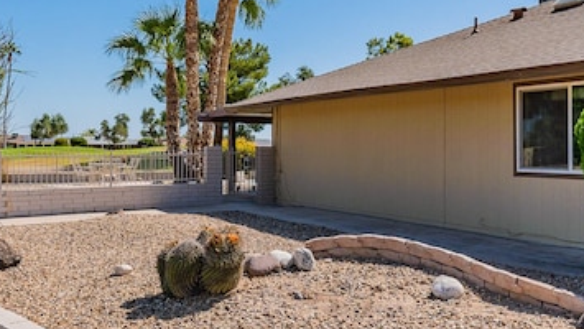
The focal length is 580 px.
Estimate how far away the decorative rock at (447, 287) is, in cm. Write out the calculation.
Edge pixels: (430, 288), (465, 288)
Real size ≈ 28.4 cm
Apparent size = 465 - 430 = 35 px
Distance from the camera = focal length × real size / apparent size = 580 × 28.4 / 35 = 470.6 cm
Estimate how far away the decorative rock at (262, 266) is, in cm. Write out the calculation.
Edge pixels: (244, 268), (280, 264)
Real size ≈ 36.3 cm
Apparent size = √((280 - 244)² + (268 - 264)²) = 36 px
Distance from the camera = focal length × real size / apparent size = 580 × 36.3 / 36 = 584.8 cm
